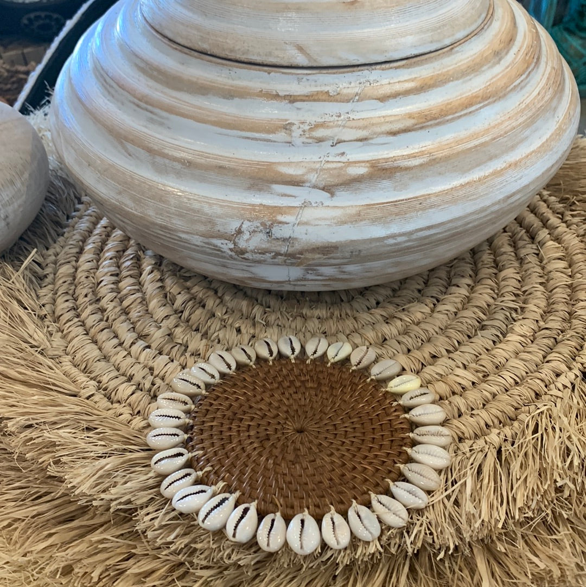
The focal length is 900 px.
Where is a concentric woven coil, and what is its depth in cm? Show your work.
Location: (299, 436)
Edges: (187, 431), (411, 442)
Size in the image = √((411 − 187)² + (442 − 431)²) = 224 px
Physical size ≈ 10.5 cm
Distance from the camera = focal length × physical size ÷ size in the image = 900 × 10.5 ÷ 224 = 42.2 cm
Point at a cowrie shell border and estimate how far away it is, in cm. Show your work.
Location: (388, 386)
Edges: (155, 452), (446, 442)
Size in the image = √((446 − 155)² + (452 − 442)²) = 291 px
Physical size ≈ 13.9 cm
Distance from the camera = focal length × physical size ÷ size in the image = 900 × 13.9 ÷ 291 = 43.0 cm
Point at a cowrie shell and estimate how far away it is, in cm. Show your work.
Location: (303, 534)
Edges: (301, 513), (305, 554)
Size in the image = √((305 − 301)² + (554 − 513)²) = 41 px
Physical size ≈ 1.8 cm
Distance from the camera = focal length × physical size ÷ size in the image = 900 × 1.8 ÷ 41 = 39.5 cm
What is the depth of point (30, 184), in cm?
52.0
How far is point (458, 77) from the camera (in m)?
0.413
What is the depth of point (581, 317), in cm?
47.1
